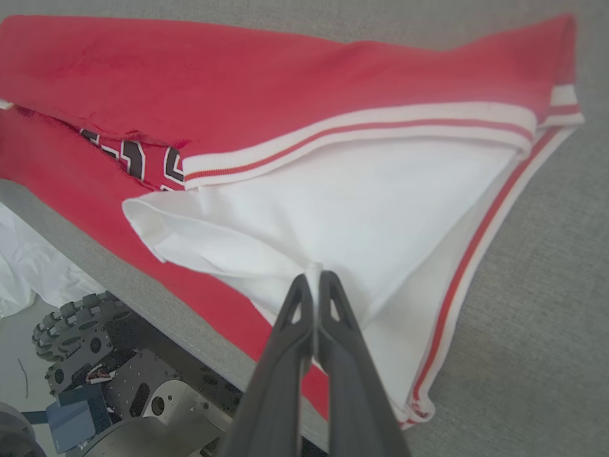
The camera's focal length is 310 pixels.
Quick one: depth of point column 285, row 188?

16.2 centimetres

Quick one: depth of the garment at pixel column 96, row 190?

22.2 centimetres

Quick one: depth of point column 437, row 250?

13.7 centimetres

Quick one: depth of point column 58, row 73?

25.6 centimetres

